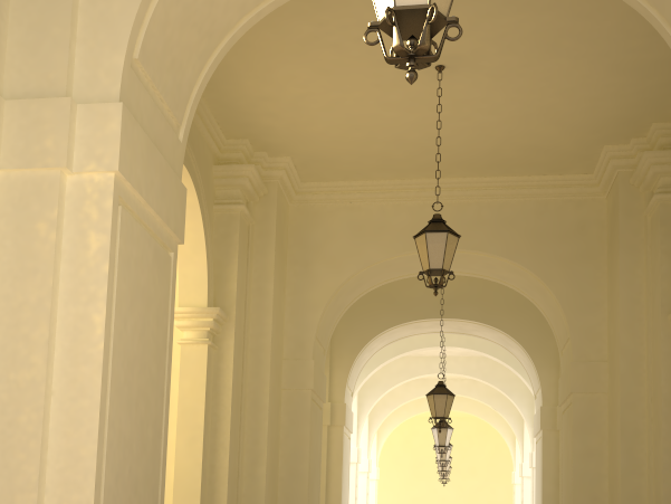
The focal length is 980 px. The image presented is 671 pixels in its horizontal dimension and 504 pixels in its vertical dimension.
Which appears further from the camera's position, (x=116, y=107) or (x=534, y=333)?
(x=534, y=333)

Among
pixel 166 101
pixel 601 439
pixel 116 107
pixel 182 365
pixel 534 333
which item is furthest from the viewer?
pixel 534 333

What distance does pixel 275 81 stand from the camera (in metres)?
11.5

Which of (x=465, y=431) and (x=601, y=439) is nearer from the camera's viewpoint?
(x=601, y=439)

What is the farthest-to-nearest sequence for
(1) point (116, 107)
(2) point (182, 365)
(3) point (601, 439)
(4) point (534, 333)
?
(4) point (534, 333) > (3) point (601, 439) > (2) point (182, 365) > (1) point (116, 107)

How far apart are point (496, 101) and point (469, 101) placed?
31cm

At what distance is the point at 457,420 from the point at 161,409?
34.3 metres

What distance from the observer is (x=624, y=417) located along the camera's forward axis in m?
12.4

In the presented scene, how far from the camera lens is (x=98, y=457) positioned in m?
5.39

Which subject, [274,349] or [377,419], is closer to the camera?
[274,349]

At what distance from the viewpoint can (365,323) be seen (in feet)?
61.4

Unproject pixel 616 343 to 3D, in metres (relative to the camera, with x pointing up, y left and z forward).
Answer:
(-1.20, -3.60, 12.87)

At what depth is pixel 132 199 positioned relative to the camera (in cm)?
615

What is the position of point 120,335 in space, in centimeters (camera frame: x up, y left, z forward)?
(-50, 130, 583)

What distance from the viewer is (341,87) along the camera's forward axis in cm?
1168

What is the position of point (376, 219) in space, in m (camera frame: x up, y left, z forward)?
(0.45, -0.59, 14.54)

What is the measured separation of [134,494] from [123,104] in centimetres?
239

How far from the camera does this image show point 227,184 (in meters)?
13.0

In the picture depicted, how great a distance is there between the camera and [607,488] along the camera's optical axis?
13091 mm

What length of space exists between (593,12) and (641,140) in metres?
3.25

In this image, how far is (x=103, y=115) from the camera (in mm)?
5912

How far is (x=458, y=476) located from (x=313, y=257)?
26810 millimetres

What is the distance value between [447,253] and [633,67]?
2880 millimetres
